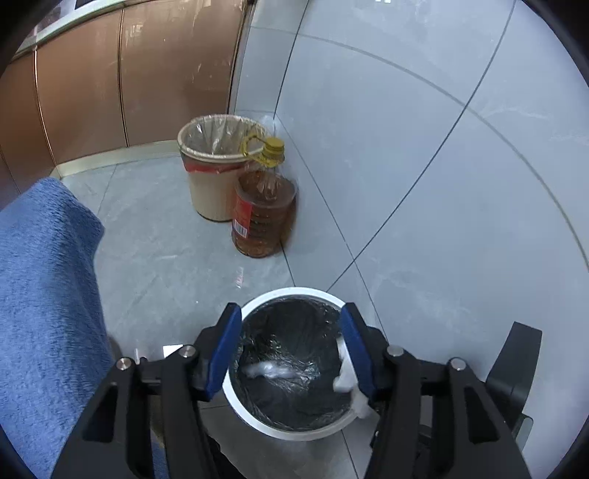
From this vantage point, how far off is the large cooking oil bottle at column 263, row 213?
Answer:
54.3 centimetres
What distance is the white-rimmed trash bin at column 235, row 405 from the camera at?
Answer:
23.8 centimetres
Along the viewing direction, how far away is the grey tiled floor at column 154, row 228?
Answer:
65.6 centimetres
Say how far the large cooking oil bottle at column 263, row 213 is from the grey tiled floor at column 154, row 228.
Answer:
40.6 centimetres
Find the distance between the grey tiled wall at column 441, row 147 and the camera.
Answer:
19.4 centimetres
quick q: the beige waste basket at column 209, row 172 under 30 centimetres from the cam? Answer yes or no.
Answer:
no
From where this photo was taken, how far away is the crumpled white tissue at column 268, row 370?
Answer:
43.2 centimetres
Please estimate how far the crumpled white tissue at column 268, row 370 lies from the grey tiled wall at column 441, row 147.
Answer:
49.5 centimetres
